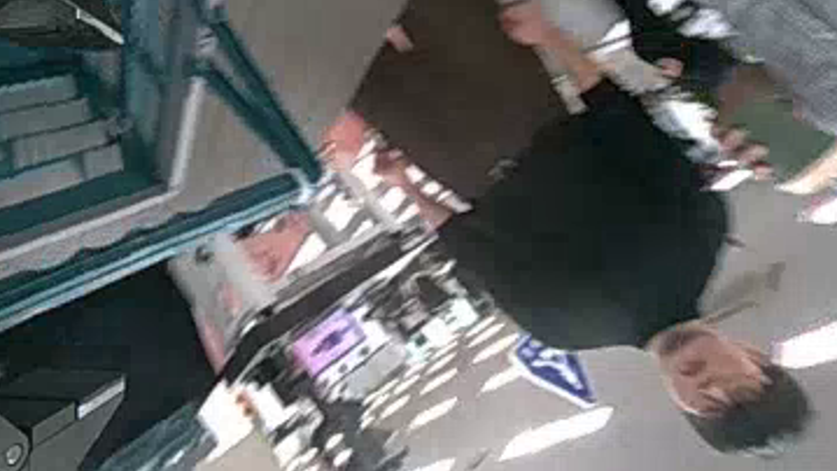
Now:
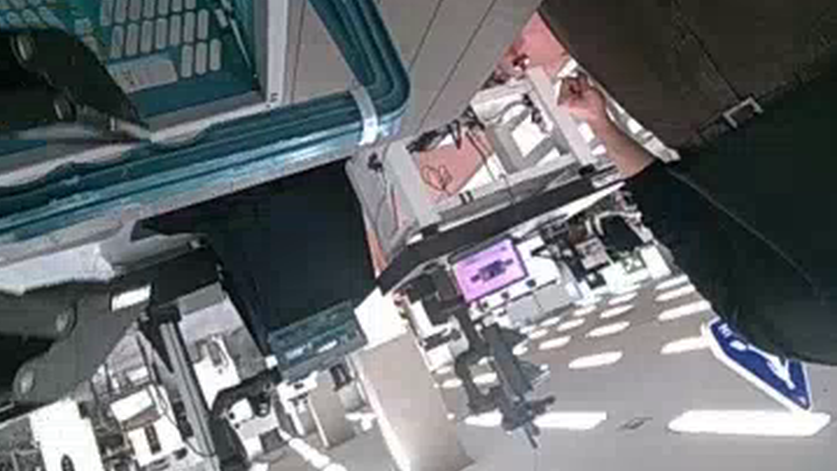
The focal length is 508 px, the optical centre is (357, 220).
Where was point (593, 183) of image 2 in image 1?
[402, 246]
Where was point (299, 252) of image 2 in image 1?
[128, 362]
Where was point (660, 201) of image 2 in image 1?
[457, 251]
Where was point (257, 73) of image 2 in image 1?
[160, 169]
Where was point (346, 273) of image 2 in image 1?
[183, 375]
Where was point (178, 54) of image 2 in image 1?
[76, 156]
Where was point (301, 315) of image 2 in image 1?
[139, 432]
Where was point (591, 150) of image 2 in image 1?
[395, 218]
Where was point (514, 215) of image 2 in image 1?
[341, 285]
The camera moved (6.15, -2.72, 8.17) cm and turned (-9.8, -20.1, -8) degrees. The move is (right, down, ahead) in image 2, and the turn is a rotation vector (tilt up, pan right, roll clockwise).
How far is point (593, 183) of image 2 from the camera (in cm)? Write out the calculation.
Same point in image 1: (402, 246)
Lens distortion: small
Corrected for the turn = (402, 246) rotated by (9.8, 20.1, 8) degrees = (598, 177)
Parallax in y = 177 - 183 = -6 px, too small to triangulate
Estimated depth ≈ 228.7 cm
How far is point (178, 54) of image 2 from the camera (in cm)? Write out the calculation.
Same point in image 1: (76, 156)
Lens distortion: small
Corrected for the turn = (76, 156) rotated by (9.8, 20.1, 8) degrees = (287, 53)
Parallax in x = 287 - 178 = 109 px
Pixels from centre = 287 - 357 = -70 px
Depth = (focal length × move right - pixels from centre × move ahead) / parallax = (508 × 6.15 - (-70) × 8.17) / 109 = (3124.2 - (-571.9)) / 109 = 3696.1 / 109 = 33.9 cm
